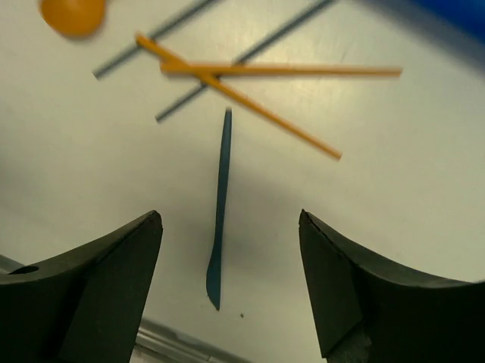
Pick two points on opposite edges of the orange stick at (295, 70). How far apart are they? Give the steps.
Physical span ~ 19.5 cm
Edge pixels: (161, 68), (401, 72)
Span in pixels = sqrt((401 - 161)**2 + (72 - 68)**2) = 240 px
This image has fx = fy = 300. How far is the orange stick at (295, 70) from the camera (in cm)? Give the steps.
Distance = focal length * physical span / span in pixels = 300 * 19.5 / 240 = 24.4 cm
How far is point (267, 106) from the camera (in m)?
0.249
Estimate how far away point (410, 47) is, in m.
0.236
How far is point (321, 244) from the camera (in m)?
0.111
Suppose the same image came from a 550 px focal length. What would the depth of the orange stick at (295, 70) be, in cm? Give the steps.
Distance = focal length * physical span / span in pixels = 550 * 19.5 / 240 = 44.7 cm
